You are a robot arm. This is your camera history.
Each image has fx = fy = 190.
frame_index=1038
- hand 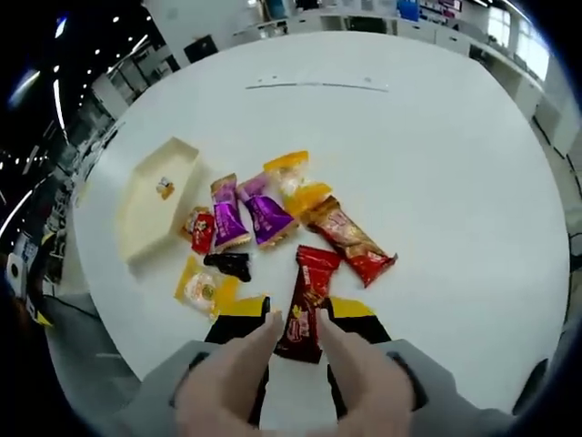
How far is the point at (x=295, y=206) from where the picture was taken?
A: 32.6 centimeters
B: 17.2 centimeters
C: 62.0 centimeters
B

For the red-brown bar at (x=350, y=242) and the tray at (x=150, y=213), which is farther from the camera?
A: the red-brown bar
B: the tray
B

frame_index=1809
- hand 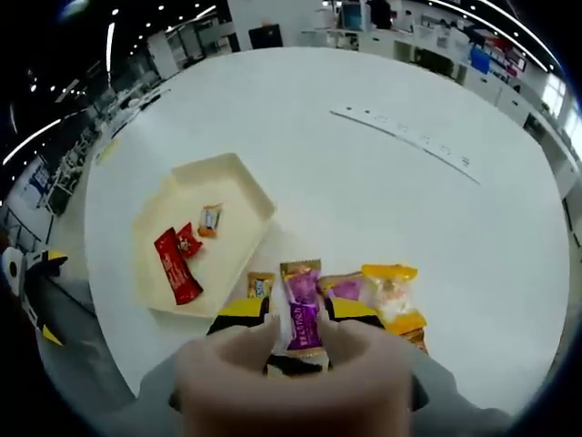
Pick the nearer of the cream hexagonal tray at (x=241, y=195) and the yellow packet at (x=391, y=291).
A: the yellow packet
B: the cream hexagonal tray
A

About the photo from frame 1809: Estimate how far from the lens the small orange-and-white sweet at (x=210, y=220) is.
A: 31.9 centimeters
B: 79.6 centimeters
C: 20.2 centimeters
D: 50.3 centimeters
C

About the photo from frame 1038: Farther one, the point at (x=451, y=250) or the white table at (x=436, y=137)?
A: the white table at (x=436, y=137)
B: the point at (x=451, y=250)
A

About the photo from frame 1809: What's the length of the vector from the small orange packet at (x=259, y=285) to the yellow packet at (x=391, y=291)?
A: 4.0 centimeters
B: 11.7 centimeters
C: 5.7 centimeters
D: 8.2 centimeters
B

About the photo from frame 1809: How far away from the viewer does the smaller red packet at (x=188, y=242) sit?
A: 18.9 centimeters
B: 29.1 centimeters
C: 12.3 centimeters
A

